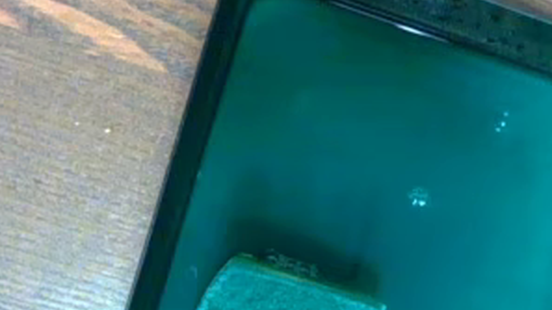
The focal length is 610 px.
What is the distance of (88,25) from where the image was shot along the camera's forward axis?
269 mm

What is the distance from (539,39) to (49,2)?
8.13 inches

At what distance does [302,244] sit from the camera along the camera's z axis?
0.257 meters

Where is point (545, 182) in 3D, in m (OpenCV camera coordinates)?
(0.124, 0.012, 0.266)

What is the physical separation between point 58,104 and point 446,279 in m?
0.180

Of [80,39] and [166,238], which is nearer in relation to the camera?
[166,238]

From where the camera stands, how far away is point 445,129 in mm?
267

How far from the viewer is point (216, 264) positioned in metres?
0.252

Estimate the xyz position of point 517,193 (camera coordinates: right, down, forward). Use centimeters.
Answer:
(11.0, 1.7, 26.4)

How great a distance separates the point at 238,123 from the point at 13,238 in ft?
0.332

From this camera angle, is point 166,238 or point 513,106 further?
point 513,106

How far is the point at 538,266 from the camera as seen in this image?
25.9cm

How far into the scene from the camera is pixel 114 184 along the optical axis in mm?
259

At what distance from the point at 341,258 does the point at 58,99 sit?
0.135 meters

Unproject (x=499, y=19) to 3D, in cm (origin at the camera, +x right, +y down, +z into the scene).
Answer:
(9.3, -5.6, 24.7)

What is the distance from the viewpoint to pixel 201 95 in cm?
24.8

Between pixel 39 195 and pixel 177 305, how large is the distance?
0.071 m

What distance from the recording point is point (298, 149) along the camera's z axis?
0.860 ft

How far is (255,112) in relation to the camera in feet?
0.863

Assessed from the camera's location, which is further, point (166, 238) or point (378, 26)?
point (378, 26)

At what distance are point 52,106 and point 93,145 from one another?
2.3 centimetres
